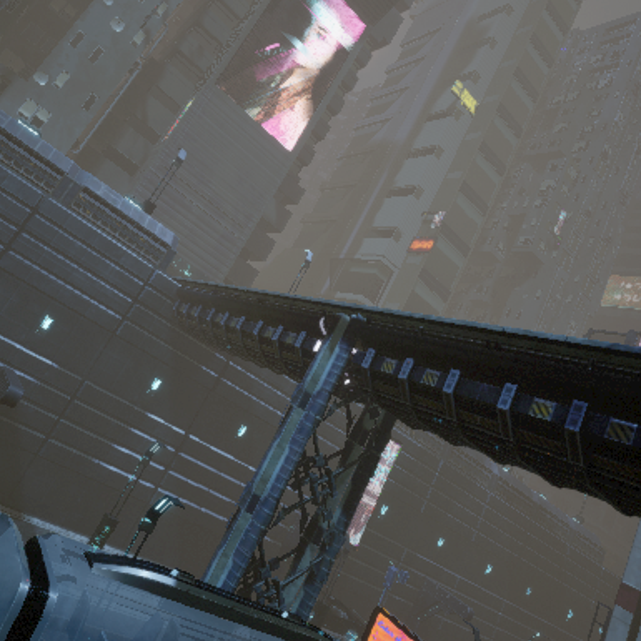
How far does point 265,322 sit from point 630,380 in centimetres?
1212

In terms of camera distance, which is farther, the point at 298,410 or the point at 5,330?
the point at 5,330

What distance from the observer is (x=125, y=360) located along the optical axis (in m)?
25.1

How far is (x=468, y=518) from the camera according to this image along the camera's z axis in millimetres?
41055

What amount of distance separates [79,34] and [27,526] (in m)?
29.8

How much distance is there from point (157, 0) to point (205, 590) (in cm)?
3859

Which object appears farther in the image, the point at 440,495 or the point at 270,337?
the point at 440,495

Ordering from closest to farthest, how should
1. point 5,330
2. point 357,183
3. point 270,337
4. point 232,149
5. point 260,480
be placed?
point 260,480 → point 270,337 → point 5,330 → point 232,149 → point 357,183

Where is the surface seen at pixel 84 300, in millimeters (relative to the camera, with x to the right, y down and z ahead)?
(-10776, -943, 23336)

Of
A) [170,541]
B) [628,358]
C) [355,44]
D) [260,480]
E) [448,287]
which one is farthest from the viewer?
[448,287]

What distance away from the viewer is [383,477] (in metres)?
35.7

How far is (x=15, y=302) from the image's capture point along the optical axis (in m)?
21.9

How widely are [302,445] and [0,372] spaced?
14.4 meters

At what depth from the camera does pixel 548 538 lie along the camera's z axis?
155 feet

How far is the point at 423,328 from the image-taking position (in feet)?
43.9

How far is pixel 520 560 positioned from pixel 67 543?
34621 mm

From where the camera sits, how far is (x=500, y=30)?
222 ft

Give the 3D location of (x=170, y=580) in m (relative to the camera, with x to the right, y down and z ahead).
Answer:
(-2.64, 4.39, 9.73)

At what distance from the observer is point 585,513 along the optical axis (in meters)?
81.5

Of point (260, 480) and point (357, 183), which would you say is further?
point (357, 183)

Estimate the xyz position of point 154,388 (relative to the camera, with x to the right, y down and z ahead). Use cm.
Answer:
(-821, 321, 2604)

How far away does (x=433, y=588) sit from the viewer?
125 feet

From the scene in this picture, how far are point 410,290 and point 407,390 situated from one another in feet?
153
